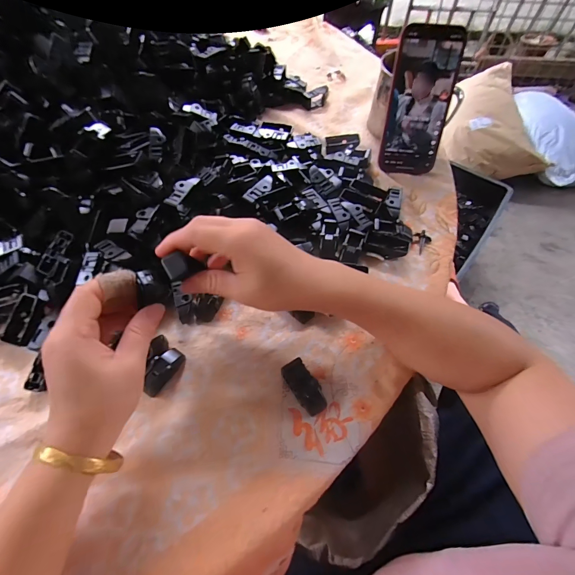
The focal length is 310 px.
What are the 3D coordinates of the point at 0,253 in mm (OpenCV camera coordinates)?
(-303, -36, 326)

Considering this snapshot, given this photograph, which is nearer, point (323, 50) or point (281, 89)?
point (281, 89)

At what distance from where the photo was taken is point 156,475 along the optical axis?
0.849 ft

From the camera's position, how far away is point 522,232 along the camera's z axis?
1173 millimetres

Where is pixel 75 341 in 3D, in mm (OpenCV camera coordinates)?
(-137, 35, 200)

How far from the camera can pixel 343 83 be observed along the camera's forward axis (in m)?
0.532

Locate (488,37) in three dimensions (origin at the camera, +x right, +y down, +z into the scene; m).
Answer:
(0.868, -1.079, 1.330)

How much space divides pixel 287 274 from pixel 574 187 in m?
1.379

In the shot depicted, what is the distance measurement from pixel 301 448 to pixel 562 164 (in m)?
1.340

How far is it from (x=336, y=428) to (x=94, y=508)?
20.5 centimetres

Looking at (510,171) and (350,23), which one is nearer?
(510,171)

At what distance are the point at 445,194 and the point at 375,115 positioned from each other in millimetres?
157

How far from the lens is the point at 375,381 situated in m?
0.296

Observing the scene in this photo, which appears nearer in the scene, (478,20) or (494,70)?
(494,70)

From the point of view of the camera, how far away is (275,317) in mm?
326

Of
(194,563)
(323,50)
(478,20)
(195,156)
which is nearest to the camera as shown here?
(194,563)

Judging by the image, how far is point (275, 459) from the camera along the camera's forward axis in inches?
10.37

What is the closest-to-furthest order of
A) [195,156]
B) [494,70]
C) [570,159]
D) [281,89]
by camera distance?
[195,156], [281,89], [570,159], [494,70]

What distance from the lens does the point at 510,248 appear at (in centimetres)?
117.2

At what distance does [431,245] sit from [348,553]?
473mm

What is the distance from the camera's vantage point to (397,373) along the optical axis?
0.983 feet

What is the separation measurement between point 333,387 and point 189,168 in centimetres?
30.0

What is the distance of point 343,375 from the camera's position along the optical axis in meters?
0.299
